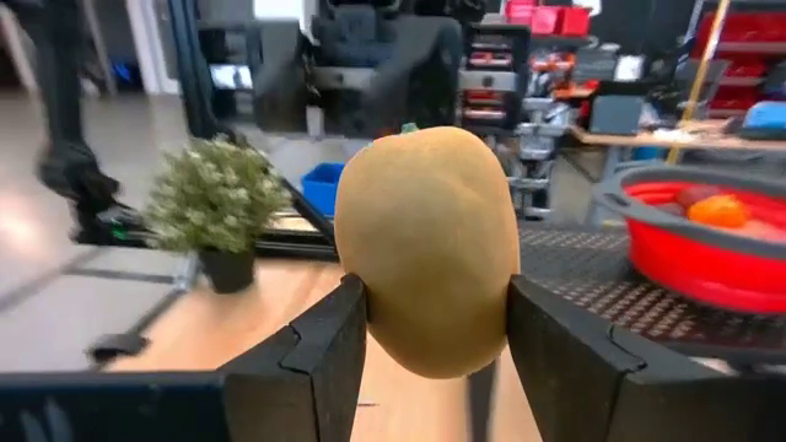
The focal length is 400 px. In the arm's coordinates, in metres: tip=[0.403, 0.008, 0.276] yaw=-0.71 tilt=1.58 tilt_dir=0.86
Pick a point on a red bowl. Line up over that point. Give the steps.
Red bowl: pixel (719, 265)
Where the gripper would land: (432, 290)
Offset right in the image ≈ 0.238 m
Offset up in the image ≈ 0.174 m
Image right, in the arm's axes = (cos(yaw), sin(yaw)) = (cos(-0.71), sin(-0.71)) = (0.758, -0.652)
Image up, in the arm's axes = (-sin(yaw), cos(yaw)) = (0.652, 0.758)
Move = offset right × image right + offset up × image up = 0.238 × (0.758, -0.652) + 0.174 × (0.652, 0.758) = (0.294, -0.023) m
Goal = tip + move = (0.403, 0.008) + (0.294, -0.023) = (0.697, -0.015) m
Distance to move = √(0.294² + (-0.023)²) = 0.295 m
Lined up to begin with (within 0.02 m)? 0.295 ≥ 0.02, so no
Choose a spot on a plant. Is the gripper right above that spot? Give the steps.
Plant: pixel (219, 195)
Where the gripper would land: (432, 290)
Offset right in the image ≈ -0.225 m
Offset up in the image ≈ 0.367 m
Image right, in the arm's axes = (cos(yaw), sin(yaw)) = (cos(-0.71), sin(-0.71)) = (0.758, -0.652)
Image up, in the arm's axes = (-sin(yaw), cos(yaw)) = (0.652, 0.758)
Move = offset right × image right + offset up × image up = -0.225 × (0.758, -0.652) + 0.367 × (0.652, 0.758) = (0.069, 0.425) m
Goal = tip + move = (0.403, 0.008) + (0.069, 0.425) = (0.472, 0.433) m
Distance to move = √(0.069² + 0.425²) = 0.431 m
Lined up (within 0.02 m)? 0.431 ≥ 0.02, so no
